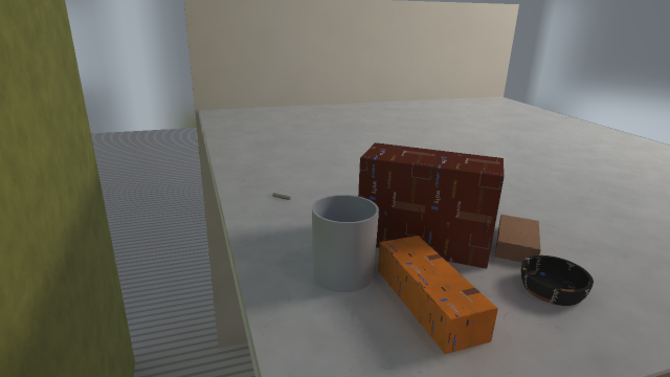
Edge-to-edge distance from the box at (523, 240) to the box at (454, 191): 1 cm
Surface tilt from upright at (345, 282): 2 degrees
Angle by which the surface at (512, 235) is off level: 0 degrees
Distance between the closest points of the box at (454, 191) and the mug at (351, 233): 1 cm
